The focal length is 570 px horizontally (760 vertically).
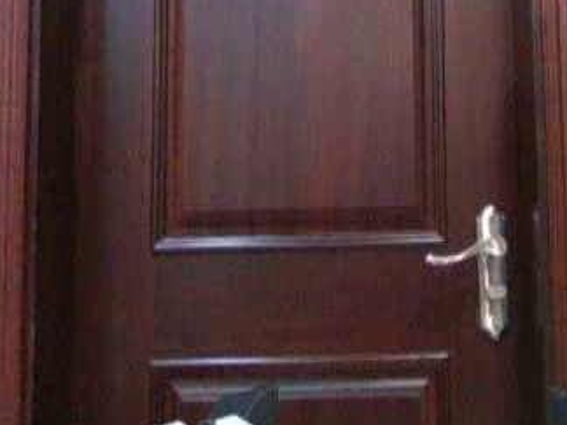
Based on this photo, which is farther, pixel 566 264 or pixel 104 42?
pixel 104 42

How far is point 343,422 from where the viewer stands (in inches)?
31.94

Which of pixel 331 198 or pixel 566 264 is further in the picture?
pixel 331 198

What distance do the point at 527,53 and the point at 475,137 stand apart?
11.6cm

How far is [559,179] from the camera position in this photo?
0.70 meters

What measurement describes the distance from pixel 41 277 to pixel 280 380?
325 millimetres

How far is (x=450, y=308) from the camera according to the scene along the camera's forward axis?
31.53 inches

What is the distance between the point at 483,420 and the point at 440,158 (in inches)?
11.46

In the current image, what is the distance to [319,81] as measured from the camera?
857mm

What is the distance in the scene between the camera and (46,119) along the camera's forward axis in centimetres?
82.2

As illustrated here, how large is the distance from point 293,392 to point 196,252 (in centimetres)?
20.4

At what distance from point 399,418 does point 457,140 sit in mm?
314

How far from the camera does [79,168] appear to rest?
0.89 meters

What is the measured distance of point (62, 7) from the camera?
33.94 inches

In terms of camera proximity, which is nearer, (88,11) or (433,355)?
(433,355)

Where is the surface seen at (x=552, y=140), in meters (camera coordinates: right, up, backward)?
(0.351, 0.070, -0.704)

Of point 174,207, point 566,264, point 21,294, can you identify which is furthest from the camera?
point 174,207

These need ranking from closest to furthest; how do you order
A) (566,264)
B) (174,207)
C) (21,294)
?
(566,264) → (21,294) → (174,207)

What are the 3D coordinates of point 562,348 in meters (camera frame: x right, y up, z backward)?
(0.354, -0.131, -0.680)

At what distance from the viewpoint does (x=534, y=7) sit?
2.429ft

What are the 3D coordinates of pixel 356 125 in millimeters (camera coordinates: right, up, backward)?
(110, 96, -844)

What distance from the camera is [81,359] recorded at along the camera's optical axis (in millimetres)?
867

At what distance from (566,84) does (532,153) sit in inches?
3.33
